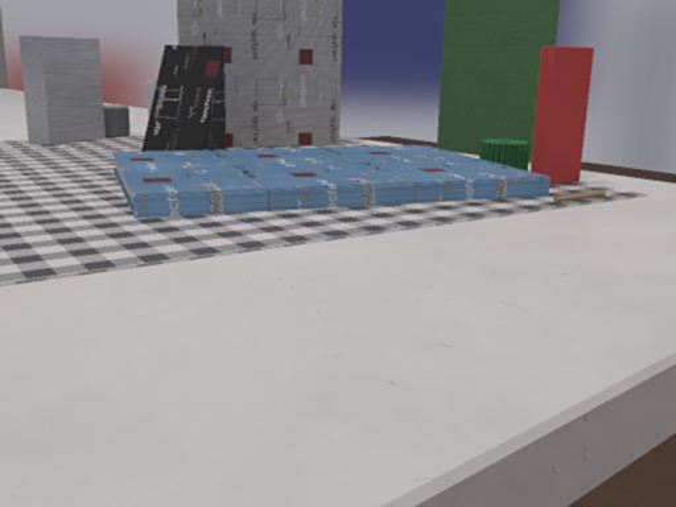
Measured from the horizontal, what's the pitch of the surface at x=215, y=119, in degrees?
89
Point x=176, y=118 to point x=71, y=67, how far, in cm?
14.6
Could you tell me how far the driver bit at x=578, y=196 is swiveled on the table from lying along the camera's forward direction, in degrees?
55
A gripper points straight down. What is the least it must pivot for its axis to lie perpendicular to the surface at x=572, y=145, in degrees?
90
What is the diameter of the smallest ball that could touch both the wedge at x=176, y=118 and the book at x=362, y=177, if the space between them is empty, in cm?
2.2
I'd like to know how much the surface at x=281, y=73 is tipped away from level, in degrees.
90
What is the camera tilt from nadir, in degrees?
75
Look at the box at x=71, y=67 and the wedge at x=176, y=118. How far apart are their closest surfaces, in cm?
10.7
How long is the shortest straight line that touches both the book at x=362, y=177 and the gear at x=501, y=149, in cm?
1.3
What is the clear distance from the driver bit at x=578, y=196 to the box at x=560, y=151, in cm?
4.0
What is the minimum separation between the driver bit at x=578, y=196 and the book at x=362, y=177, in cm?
1.3
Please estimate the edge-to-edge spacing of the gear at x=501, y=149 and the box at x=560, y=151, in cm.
3.3
